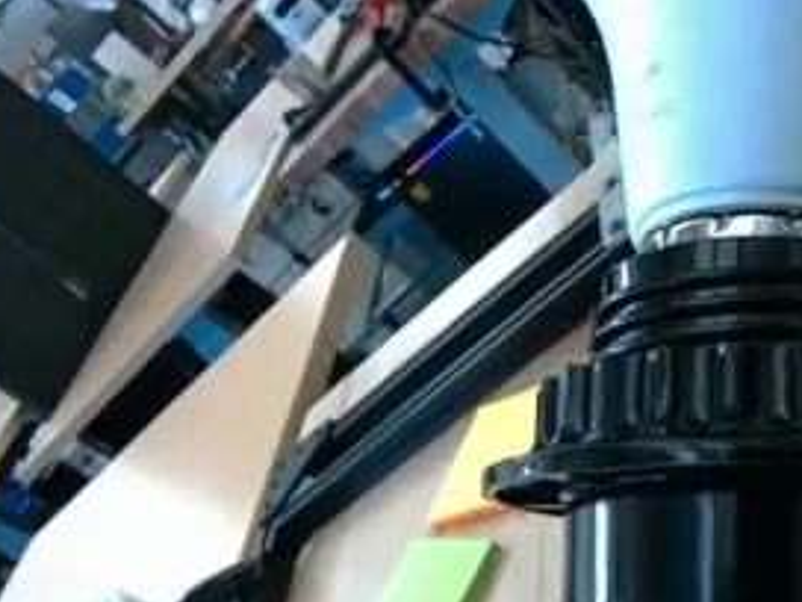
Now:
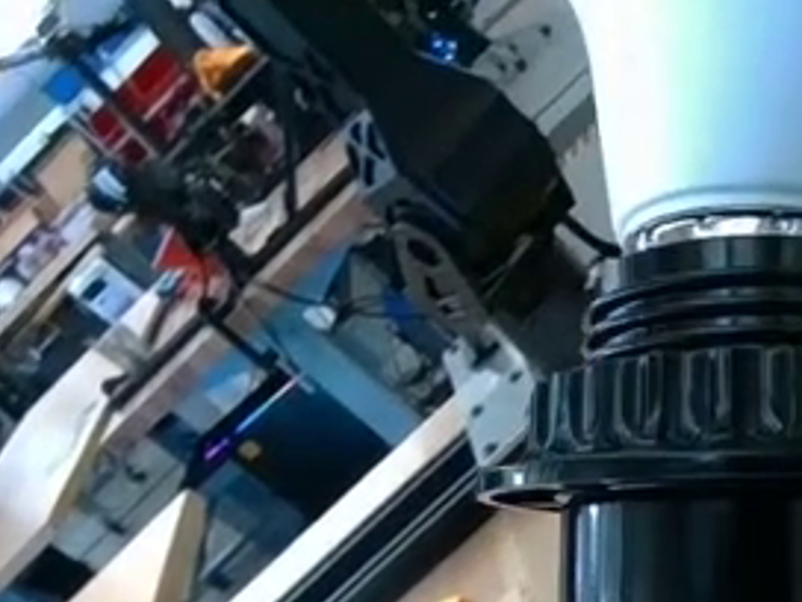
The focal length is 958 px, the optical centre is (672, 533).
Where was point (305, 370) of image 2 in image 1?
[475, 112]
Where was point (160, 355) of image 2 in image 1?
[337, 87]
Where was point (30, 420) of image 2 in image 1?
[222, 146]
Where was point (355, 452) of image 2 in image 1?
[521, 204]
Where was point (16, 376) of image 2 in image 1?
[213, 97]
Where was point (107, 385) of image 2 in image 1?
[288, 116]
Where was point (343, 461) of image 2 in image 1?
[510, 212]
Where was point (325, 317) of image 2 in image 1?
[500, 55]
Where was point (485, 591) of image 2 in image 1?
hidden
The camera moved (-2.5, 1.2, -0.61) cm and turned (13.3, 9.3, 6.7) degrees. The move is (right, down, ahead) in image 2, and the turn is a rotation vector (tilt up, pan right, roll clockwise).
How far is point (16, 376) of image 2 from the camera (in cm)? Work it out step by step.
Same point in image 1: (213, 97)
Lens distortion: too large to triangulate
Estimated depth ≈ 437.9 cm
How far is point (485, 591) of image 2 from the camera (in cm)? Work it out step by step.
Same point in image 1: hidden, so can't triangulate
Estimated depth ≈ 48.0 cm
